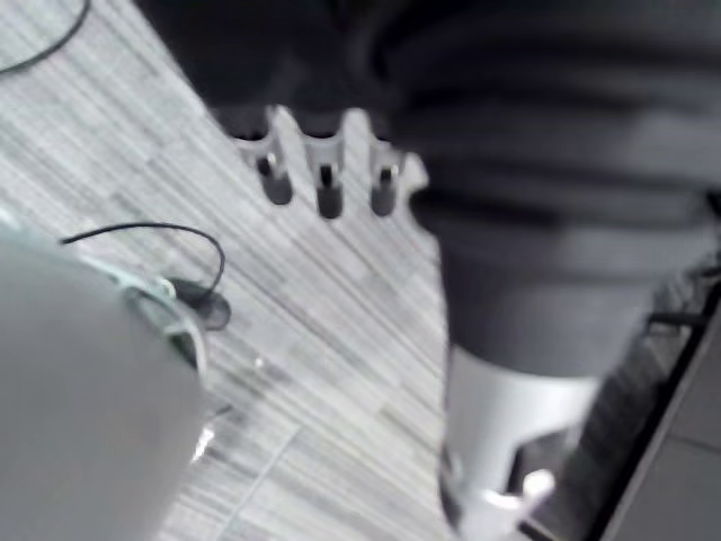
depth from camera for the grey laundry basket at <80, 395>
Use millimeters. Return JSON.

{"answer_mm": 107}

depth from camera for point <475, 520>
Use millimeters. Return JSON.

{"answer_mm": 84}

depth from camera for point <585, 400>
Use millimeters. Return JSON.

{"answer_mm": 64}

